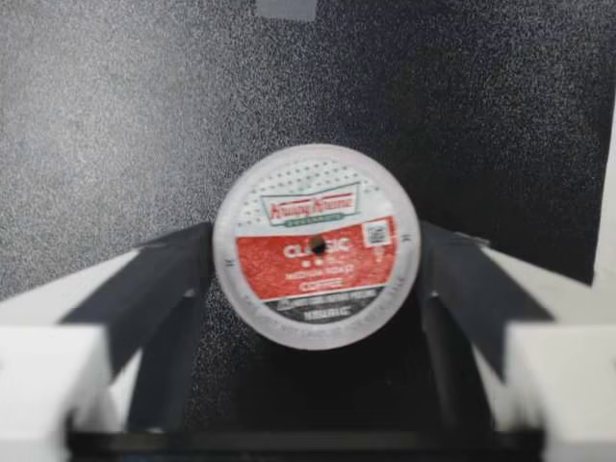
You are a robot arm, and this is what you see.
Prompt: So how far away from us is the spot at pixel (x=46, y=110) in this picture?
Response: 19.1 centimeters

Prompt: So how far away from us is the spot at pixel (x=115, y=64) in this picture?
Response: 19.0 centimeters

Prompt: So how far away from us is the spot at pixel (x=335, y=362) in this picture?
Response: 18.8 centimeters

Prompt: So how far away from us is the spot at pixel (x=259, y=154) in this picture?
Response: 18.8 centimeters

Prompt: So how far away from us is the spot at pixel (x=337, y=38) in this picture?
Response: 18.6 centimeters

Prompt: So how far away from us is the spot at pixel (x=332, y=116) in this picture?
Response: 18.6 centimeters

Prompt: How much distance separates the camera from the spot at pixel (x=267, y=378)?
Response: 18.9 centimeters

